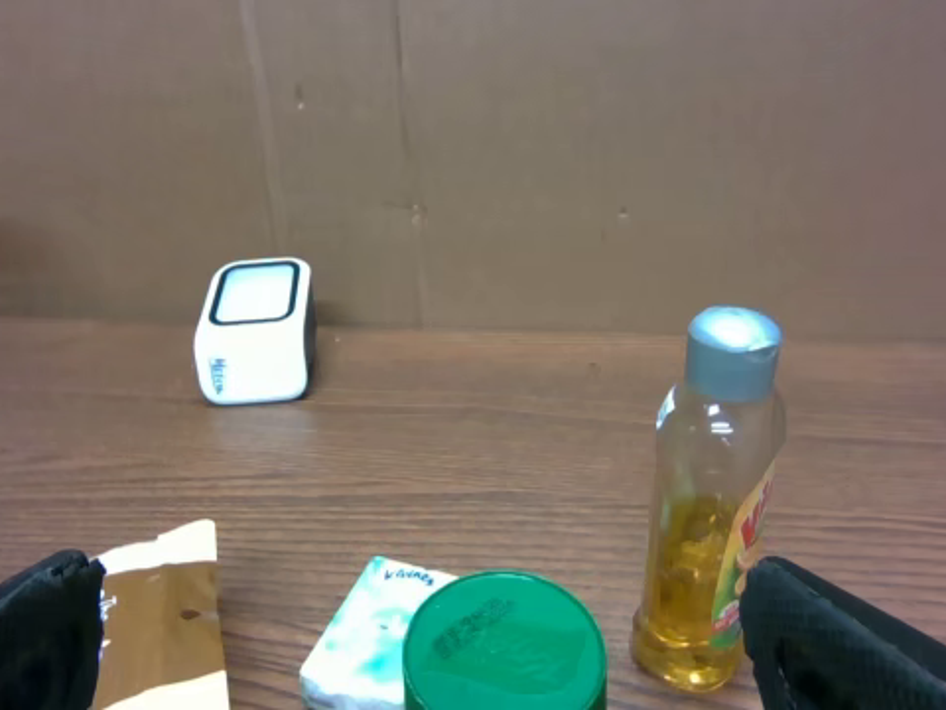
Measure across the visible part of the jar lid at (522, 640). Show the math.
Real size ≈ 6.4 cm
Edges: (405, 640), (602, 640)
Apparent size = 602 - 405 = 197 px
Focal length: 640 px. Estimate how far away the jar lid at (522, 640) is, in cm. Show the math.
Depth = focal length * real size / apparent size = 640 * 6.4 / 197 = 20.8 cm
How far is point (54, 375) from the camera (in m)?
0.610
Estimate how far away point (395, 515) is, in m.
0.395
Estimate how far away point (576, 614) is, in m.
0.215
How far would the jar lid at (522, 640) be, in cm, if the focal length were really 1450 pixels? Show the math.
Depth = focal length * real size / apparent size = 1450 * 6.4 / 197 = 47.1 cm
